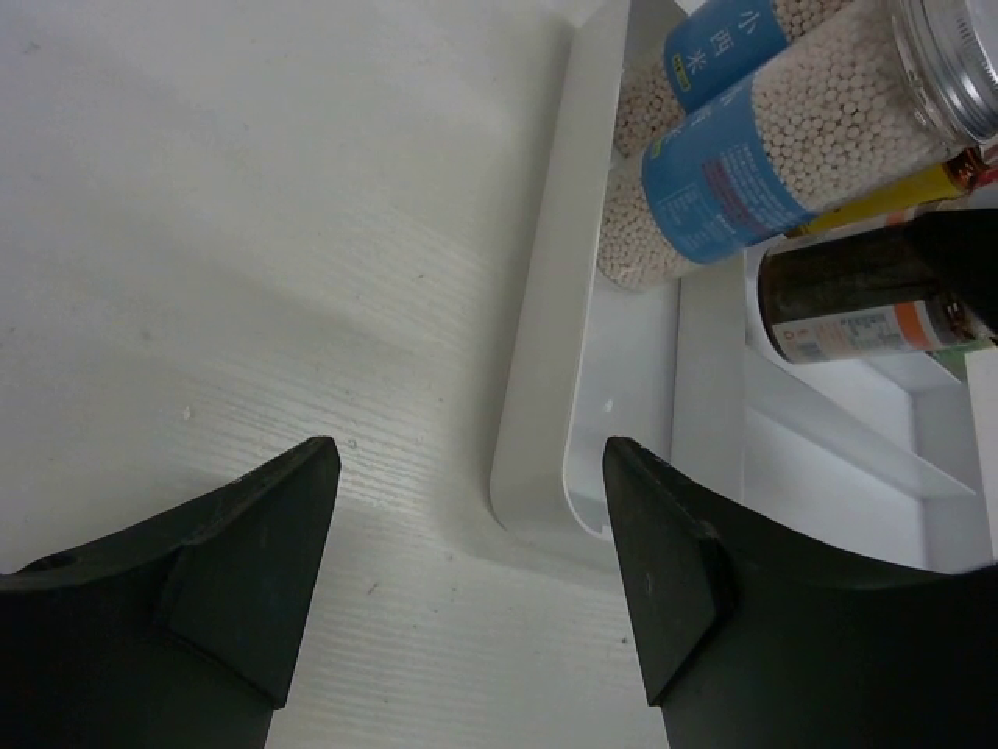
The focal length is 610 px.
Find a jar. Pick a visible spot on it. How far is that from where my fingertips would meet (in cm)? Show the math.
Where the fingertips would meet: pixel (468, 451), depth ≈ 14.9 cm
Jar: pixel (884, 92), depth ≈ 17.8 cm
Ahead = object depth - fingertip depth = 17.8 - 14.9 = 2.9 cm
Right of the fingertips ≈ 12.3 cm
Down from the fingertips ≈ -10.3 cm
Total distance = sqrt(ahead^2 + right^2 + down^2) = sqrt(2.9^2 + 12.3^2 + (-10.3)^2) = 16.3 cm
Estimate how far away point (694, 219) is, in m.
0.236
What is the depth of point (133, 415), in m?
0.164
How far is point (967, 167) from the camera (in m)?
0.277
